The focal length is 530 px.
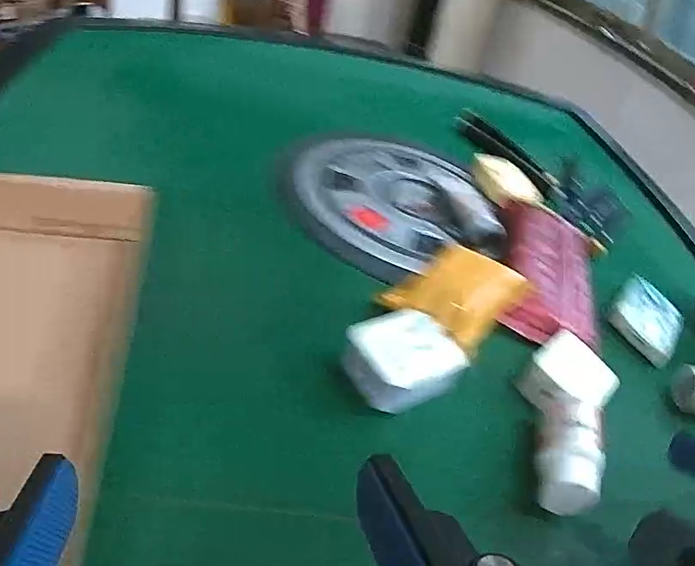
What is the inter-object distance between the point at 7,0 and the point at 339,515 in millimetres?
2463

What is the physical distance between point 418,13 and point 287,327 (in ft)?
6.486

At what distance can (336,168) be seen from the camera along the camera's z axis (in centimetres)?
42.9

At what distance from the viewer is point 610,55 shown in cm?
149.0

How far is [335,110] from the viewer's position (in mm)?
530

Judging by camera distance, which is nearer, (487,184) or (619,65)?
(487,184)

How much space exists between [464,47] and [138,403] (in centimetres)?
211.7

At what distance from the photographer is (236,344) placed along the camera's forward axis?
0.262 meters

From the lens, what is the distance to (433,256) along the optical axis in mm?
366

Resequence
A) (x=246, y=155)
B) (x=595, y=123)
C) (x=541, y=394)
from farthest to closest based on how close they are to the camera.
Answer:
1. (x=595, y=123)
2. (x=246, y=155)
3. (x=541, y=394)

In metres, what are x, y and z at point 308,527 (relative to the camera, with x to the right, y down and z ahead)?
(-0.012, 0.100, 0.199)

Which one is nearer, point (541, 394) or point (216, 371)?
point (216, 371)

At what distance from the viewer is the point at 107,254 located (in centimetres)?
28.2

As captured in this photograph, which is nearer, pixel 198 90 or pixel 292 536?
pixel 292 536

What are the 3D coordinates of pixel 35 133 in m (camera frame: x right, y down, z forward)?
(-0.257, -0.134, 0.376)

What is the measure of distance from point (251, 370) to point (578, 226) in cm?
35.5

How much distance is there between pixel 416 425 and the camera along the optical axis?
0.255 metres

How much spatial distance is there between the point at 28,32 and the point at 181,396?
0.663 m

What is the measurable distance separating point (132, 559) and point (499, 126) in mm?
624

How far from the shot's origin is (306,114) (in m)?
0.505

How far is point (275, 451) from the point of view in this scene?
222mm

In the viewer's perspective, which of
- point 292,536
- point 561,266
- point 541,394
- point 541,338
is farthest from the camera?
point 561,266

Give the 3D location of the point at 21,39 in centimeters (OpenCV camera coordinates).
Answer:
(-42.1, -35.1, 56.4)
